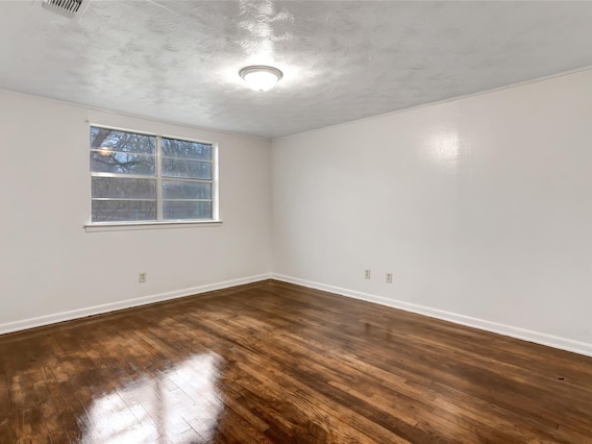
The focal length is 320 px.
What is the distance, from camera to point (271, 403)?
1992 mm

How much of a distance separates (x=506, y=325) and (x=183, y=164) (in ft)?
14.5

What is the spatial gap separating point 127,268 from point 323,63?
329 cm

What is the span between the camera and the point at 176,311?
3.84 meters

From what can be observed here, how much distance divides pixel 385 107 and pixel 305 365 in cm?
292

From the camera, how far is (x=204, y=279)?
4725 millimetres

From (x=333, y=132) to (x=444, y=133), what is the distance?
5.19 ft

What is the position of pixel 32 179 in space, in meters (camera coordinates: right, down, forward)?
(-2.73, -0.44, 3.32)

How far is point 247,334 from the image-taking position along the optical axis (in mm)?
3129

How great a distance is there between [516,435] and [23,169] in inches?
181

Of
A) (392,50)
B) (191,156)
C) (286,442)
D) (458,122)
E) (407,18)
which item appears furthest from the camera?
(191,156)

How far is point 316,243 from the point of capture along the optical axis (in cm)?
488

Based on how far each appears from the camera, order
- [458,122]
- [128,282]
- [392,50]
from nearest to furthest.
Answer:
[392,50], [458,122], [128,282]

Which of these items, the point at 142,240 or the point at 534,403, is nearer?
the point at 534,403

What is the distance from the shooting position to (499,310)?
3142 millimetres

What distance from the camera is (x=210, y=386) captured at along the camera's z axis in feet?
7.24

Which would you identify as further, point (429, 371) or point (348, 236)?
point (348, 236)

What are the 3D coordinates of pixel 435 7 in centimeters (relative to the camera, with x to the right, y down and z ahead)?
(81, -125, 186)

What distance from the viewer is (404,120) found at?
3.80m

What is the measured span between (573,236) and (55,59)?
450cm

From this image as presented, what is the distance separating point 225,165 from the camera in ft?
16.3

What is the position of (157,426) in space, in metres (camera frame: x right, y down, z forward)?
(-0.78, 1.16, 1.81)
